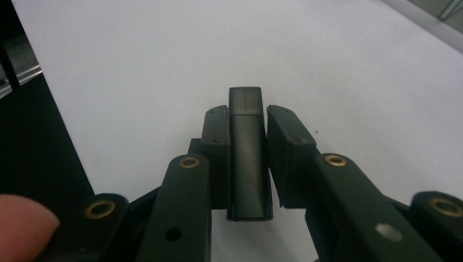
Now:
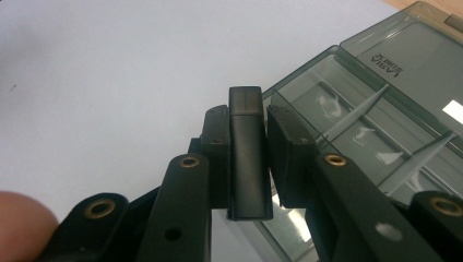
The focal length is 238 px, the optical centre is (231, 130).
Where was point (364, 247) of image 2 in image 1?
on the gripper
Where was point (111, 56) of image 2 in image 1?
out of view
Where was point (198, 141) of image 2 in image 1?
on the gripper
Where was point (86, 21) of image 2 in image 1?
out of view
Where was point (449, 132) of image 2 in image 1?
out of view
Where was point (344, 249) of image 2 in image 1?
on the gripper
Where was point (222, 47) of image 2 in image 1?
out of view
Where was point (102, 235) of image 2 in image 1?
on the gripper
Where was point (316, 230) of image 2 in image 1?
on the gripper
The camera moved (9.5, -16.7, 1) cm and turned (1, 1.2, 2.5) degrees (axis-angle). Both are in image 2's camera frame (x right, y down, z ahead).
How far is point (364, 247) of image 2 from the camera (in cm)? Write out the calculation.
In image 1: it moves with the camera, so can't triangulate
Depth by eye: about 4.7 cm
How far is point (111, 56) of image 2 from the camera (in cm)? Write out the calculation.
In image 1: out of view, so can't triangulate
Depth by eye: about 24.7 cm
